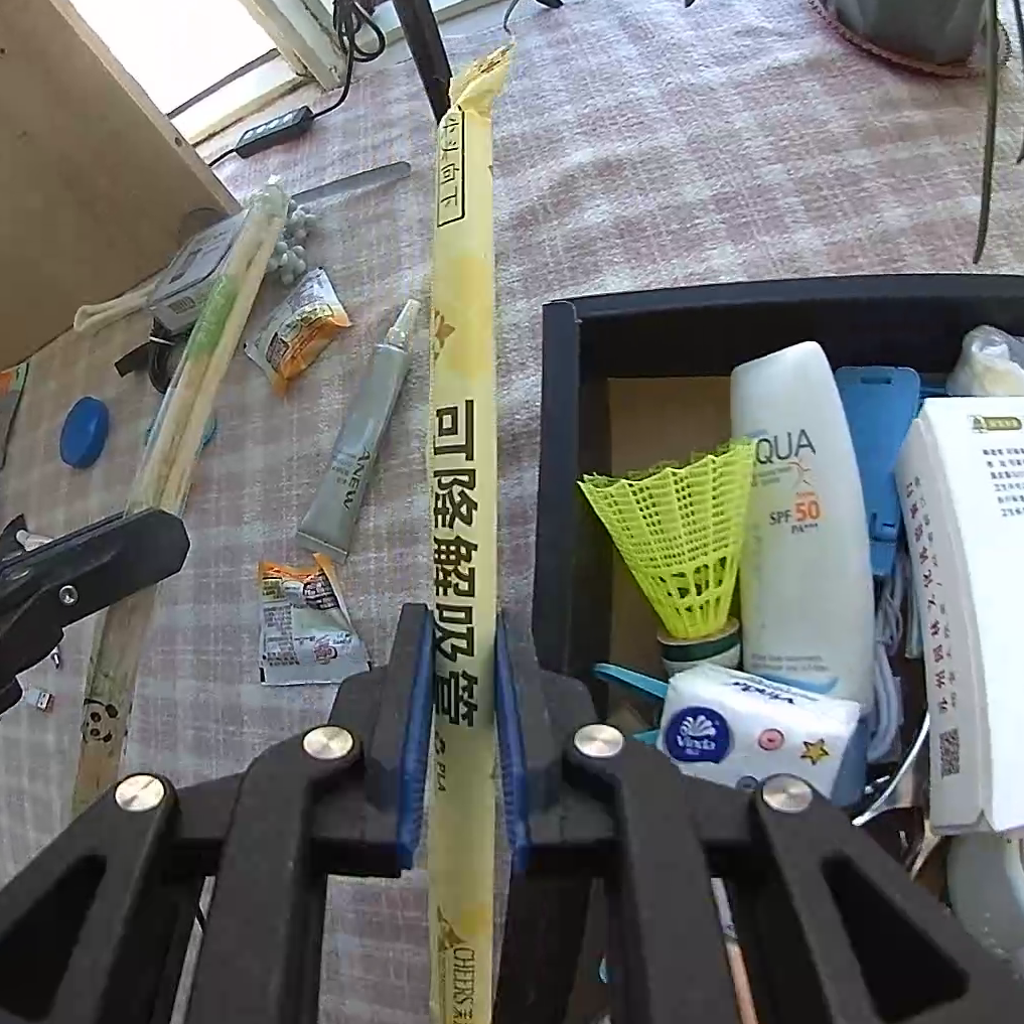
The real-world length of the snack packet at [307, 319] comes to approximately 5.5 cm.
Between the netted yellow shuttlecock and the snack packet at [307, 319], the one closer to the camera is the netted yellow shuttlecock.
